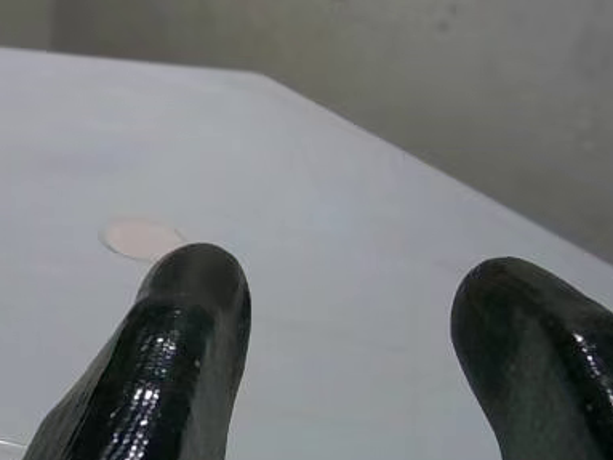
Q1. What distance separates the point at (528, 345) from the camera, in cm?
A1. about 7.9 cm

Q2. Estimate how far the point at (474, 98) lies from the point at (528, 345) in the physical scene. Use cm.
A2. about 80.1 cm

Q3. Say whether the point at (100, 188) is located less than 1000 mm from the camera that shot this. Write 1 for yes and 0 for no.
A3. 1

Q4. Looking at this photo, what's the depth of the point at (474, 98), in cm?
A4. about 83.4 cm

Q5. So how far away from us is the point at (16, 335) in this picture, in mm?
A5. about 269 mm

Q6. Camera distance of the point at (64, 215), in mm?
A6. about 369 mm

